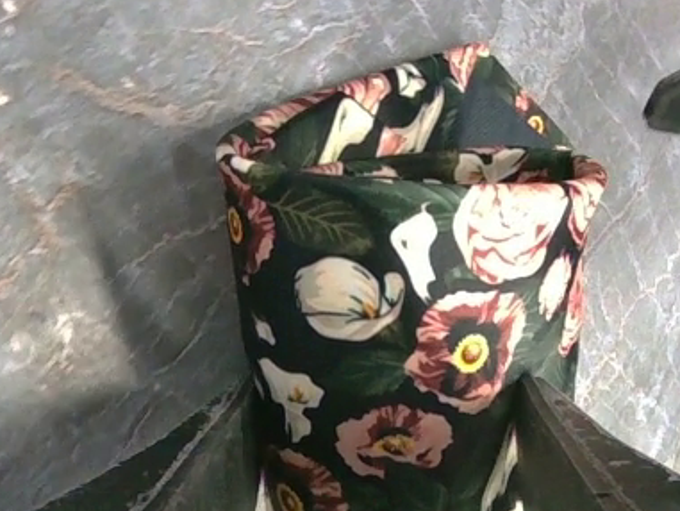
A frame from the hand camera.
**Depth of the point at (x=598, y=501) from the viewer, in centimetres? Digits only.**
8.6

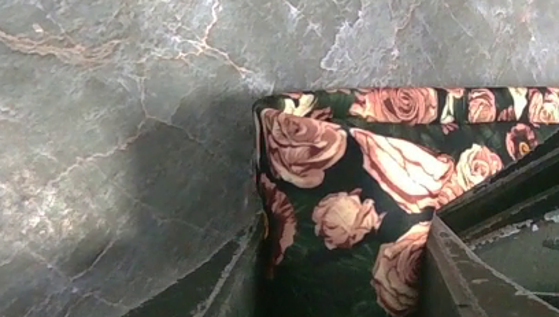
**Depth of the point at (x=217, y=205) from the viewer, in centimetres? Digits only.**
15.7

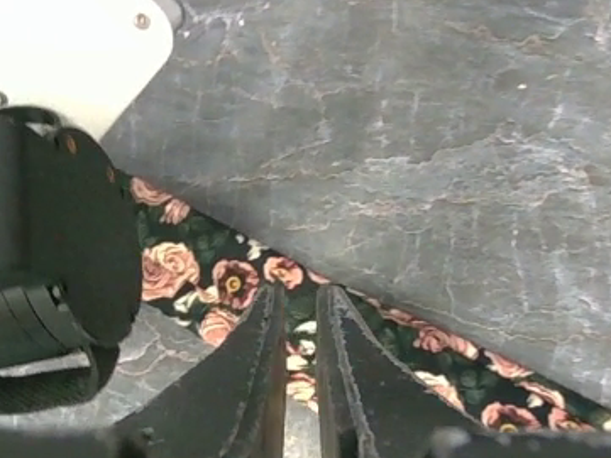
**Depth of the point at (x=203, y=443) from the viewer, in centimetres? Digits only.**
7.2

